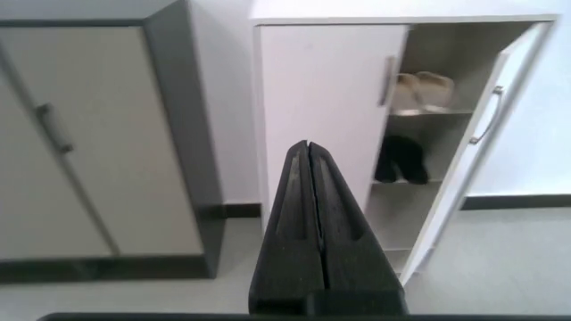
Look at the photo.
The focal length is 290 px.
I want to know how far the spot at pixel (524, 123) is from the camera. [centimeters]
Around 96.9 cm.
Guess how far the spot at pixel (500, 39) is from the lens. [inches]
The depth is 23.0 in.
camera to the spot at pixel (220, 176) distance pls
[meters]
It's 1.028 m away.
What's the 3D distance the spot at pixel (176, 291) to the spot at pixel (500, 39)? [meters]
Estimated: 1.053 m.
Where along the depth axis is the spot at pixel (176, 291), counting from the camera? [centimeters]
92.8 cm.
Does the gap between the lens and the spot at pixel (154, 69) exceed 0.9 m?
No.
